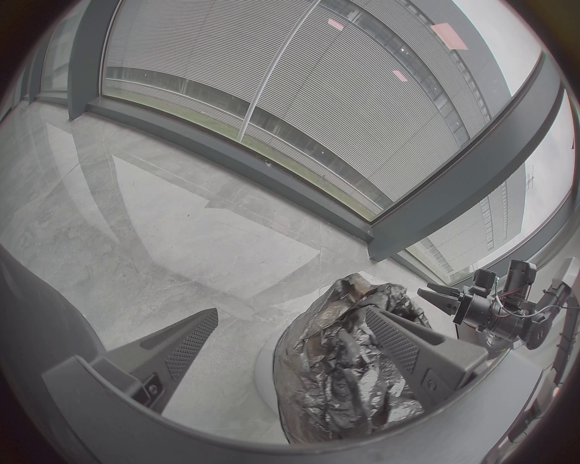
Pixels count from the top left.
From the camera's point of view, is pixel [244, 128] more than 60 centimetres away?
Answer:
No
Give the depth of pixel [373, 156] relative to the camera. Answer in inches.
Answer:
17.9 inches
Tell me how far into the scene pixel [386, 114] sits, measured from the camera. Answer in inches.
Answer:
13.6 inches
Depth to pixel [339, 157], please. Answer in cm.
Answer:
47.9 centimetres
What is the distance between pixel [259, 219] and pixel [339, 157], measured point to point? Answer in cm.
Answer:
33.1 centimetres
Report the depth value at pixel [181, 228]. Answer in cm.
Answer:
29.7 centimetres
